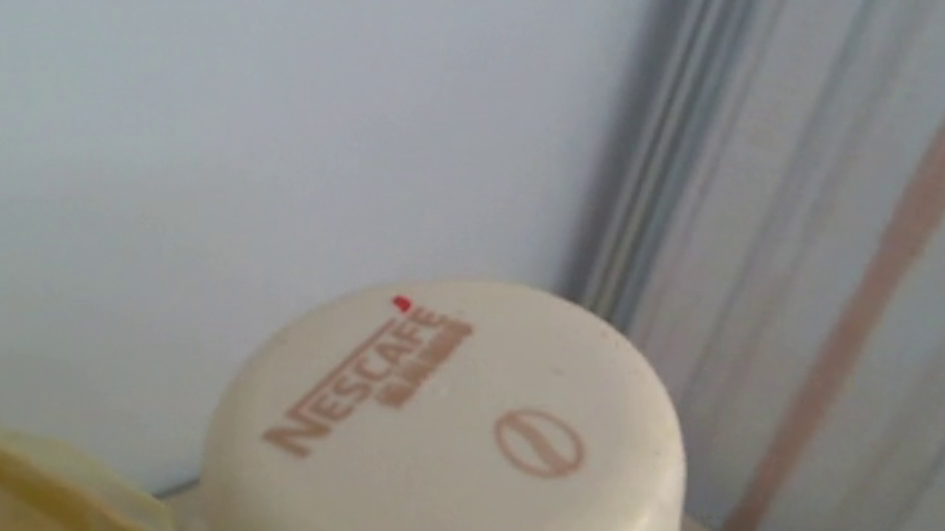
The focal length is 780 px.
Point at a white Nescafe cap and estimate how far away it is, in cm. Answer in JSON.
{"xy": [444, 476], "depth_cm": 5.0}
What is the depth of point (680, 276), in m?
0.860
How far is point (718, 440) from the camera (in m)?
0.861
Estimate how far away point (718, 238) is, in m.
0.818
